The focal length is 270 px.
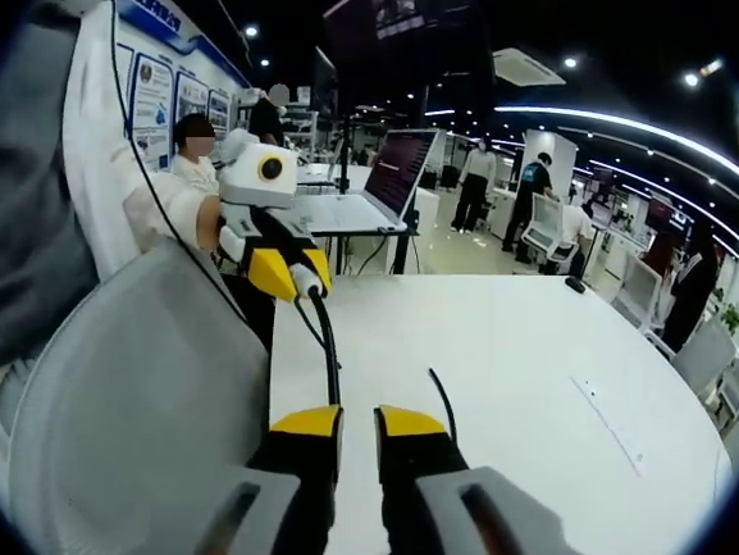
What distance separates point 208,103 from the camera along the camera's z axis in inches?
90.77

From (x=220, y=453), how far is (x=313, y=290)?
0.229 metres

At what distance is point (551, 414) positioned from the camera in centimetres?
34.0

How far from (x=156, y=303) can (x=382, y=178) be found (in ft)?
2.196

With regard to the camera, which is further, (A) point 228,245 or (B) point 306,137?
(B) point 306,137

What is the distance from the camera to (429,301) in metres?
0.625

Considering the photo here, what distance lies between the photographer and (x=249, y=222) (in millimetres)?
229

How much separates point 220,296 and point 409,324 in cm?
35.7

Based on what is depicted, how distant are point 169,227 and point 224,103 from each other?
13.372 ft

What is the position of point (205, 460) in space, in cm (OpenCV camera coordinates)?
(-17.2, 19.1, 19.5)

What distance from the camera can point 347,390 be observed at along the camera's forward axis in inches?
14.68

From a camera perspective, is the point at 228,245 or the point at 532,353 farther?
the point at 532,353

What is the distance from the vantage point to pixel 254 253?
19.4 centimetres

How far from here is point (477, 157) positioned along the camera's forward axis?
3.515 meters

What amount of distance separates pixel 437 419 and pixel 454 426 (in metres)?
0.027

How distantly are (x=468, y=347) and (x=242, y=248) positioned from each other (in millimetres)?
443

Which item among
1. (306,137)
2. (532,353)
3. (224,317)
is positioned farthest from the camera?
(306,137)

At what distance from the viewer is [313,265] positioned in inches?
8.43

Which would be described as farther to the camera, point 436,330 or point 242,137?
point 436,330

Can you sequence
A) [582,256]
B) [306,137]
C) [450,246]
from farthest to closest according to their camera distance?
[306,137] → [450,246] → [582,256]

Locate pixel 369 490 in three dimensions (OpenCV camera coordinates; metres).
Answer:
(0.002, 0.241, 0.237)

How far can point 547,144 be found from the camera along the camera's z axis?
4443mm

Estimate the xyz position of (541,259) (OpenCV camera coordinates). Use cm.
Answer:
(228.9, -25.8, 307.7)
